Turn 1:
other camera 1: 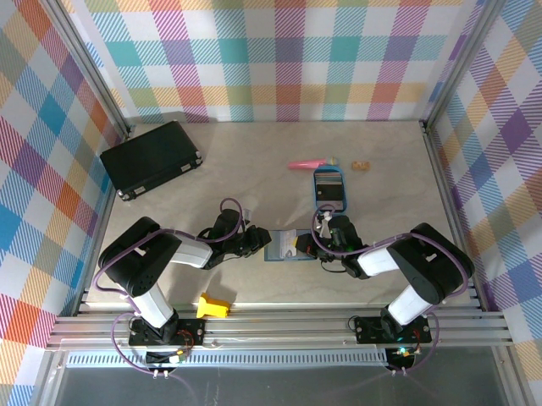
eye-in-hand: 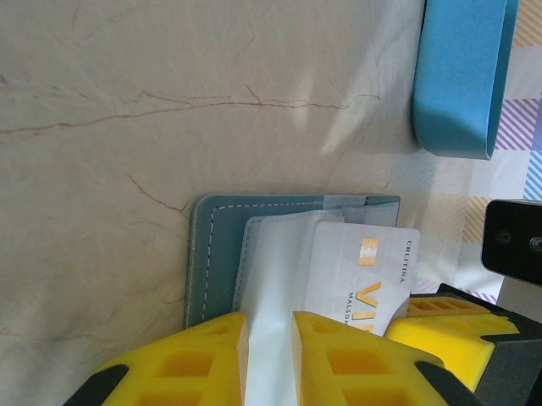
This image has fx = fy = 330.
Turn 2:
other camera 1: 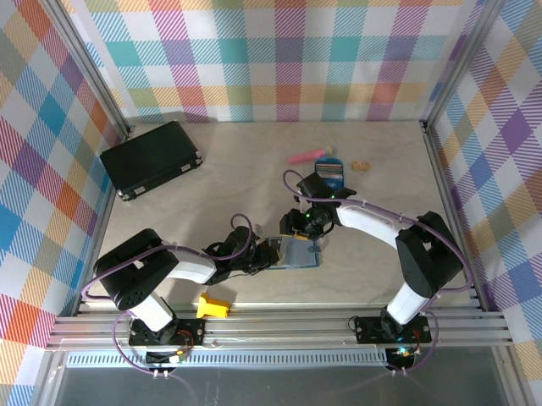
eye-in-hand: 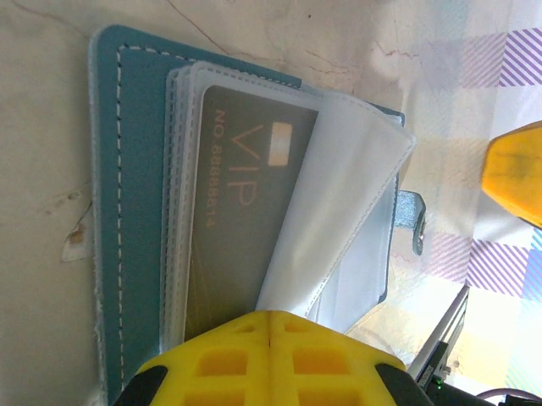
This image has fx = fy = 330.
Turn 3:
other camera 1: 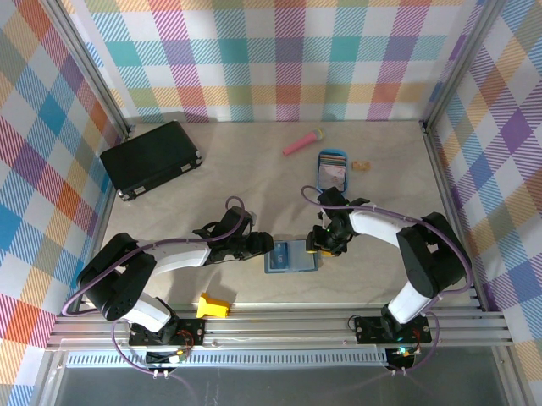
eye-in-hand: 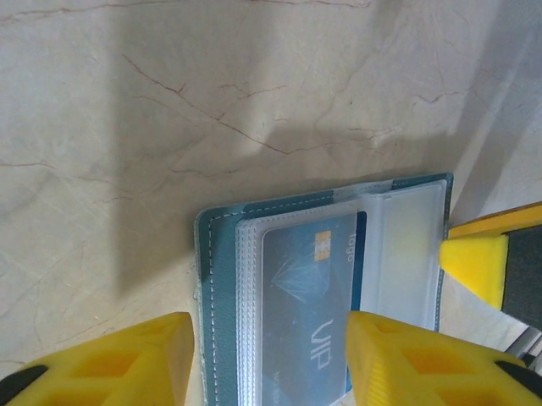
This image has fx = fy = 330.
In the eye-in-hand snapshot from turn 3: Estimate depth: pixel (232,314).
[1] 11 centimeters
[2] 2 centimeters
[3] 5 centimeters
1
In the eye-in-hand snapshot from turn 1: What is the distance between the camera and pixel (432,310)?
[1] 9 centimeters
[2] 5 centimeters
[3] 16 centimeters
3
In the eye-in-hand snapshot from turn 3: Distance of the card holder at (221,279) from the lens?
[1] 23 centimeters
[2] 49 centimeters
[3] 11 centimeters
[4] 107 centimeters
3
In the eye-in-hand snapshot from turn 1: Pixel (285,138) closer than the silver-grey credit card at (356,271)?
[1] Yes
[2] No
1
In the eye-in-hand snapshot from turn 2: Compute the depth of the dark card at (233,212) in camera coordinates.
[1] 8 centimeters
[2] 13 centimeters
1
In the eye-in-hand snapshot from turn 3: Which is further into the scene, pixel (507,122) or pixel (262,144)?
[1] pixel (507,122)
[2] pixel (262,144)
1
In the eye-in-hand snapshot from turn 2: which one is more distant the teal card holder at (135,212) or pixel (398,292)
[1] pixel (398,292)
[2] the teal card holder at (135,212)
1
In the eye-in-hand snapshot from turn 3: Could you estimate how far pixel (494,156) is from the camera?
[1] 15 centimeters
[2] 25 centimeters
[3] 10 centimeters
2
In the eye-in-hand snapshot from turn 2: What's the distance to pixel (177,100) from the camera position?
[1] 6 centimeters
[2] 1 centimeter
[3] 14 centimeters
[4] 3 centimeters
1
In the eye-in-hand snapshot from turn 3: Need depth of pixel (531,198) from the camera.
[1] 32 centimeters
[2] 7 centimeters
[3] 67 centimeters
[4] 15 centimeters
1
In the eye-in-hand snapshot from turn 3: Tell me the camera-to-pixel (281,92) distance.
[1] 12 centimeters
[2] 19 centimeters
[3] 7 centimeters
1
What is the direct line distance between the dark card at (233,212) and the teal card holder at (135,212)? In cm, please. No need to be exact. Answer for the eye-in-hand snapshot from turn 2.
2 centimeters
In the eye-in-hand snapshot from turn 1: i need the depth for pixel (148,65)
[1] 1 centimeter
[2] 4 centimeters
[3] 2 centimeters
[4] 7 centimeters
4
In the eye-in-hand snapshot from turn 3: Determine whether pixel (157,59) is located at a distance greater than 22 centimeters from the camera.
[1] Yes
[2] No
2
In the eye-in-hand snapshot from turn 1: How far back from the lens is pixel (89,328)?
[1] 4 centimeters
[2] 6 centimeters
2
